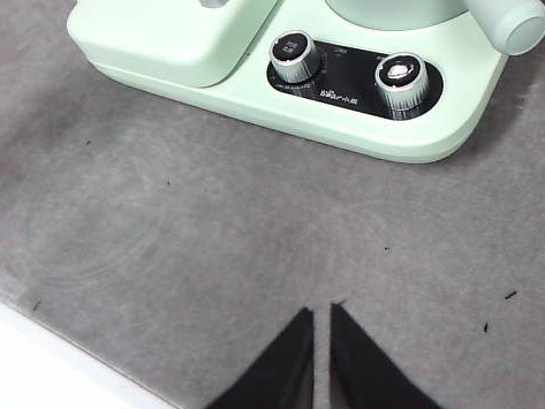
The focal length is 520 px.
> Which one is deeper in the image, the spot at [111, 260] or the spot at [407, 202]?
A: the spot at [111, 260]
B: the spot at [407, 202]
A: the spot at [111, 260]
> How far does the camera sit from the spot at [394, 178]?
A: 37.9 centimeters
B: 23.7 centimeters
A: 37.9 centimeters
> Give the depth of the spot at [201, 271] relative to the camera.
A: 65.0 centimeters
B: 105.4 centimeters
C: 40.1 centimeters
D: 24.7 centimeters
C: 40.1 centimeters
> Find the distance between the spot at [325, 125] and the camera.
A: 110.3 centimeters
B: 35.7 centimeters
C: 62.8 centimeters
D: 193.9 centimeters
B: 35.7 centimeters
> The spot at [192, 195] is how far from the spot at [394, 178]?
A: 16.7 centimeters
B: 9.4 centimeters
A: 16.7 centimeters
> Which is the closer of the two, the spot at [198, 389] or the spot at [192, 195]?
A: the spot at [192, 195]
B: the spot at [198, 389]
B: the spot at [198, 389]
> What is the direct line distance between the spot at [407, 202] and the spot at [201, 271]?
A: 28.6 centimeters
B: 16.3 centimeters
B: 16.3 centimeters
